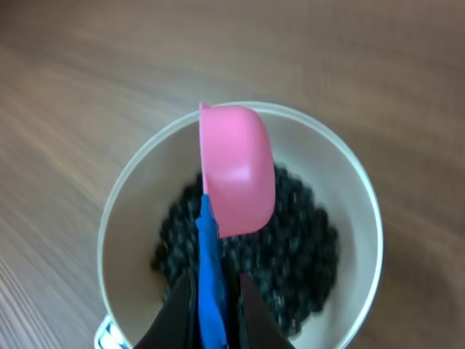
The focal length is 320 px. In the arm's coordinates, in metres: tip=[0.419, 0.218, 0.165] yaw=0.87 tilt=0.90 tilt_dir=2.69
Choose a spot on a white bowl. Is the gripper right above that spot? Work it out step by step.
White bowl: at (314, 153)
Going straight down, the gripper lands at: (284, 309)
Gap right in the image: about 0.035 m
Gap up in the image: about 0.090 m
Image right, in the arm's axes = (cos(yaw), sin(yaw)) = (cos(0.87), sin(0.87)) = (0.645, 0.764)
Image up, in the arm's axes = (-sin(yaw), cos(yaw)) = (-0.764, 0.645)
Move = gap right * image right + gap up * image up = 0.035 * (0.645, 0.764) + 0.090 * (-0.764, 0.645) = (-0.046, 0.085) m
New position = tip + move = (0.419, 0.218) + (-0.046, 0.085) = (0.373, 0.303) m
Distance to move = sqrt((-0.046)^2 + 0.085^2) = 0.097 m
Lined up (within 0.02 m)? 0.097 >= 0.02, so no
